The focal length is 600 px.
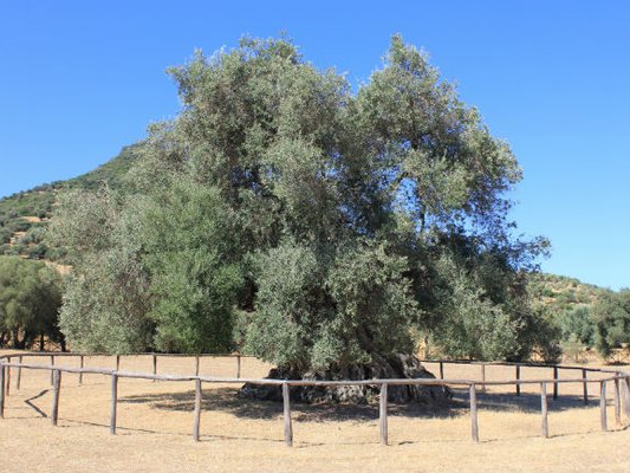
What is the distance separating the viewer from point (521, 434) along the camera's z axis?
14.7 m

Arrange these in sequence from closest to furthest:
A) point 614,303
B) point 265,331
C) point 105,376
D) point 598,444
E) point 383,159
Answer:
point 598,444 < point 265,331 < point 383,159 < point 105,376 < point 614,303

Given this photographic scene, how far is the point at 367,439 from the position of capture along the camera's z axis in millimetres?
13920

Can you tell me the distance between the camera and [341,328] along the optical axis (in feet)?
52.4

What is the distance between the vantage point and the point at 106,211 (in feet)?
69.5

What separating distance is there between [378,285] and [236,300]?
407cm

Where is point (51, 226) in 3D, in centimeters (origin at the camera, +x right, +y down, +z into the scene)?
(-951, -36, 2188)

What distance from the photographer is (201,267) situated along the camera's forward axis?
15.9 m

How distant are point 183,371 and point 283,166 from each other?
2000 centimetres

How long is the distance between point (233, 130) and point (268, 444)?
9639 millimetres

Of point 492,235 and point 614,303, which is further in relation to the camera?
point 614,303

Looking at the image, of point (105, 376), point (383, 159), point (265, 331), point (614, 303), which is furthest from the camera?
point (614, 303)

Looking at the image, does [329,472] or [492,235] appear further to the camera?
[492,235]

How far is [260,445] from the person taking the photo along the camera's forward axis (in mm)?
12845

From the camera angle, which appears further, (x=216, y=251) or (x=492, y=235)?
(x=492, y=235)

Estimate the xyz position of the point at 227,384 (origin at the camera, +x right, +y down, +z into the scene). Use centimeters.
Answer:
(-389, 661, 2681)

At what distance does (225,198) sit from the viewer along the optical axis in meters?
18.2

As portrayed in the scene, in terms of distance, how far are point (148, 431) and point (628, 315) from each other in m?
41.9

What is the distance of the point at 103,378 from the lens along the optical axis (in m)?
27.4

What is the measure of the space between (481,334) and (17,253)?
218 ft

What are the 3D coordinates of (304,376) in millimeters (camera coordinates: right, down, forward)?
(-340, 4508, 19311)

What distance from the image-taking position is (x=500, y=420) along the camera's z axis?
17.3 m

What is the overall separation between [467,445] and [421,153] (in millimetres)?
8949
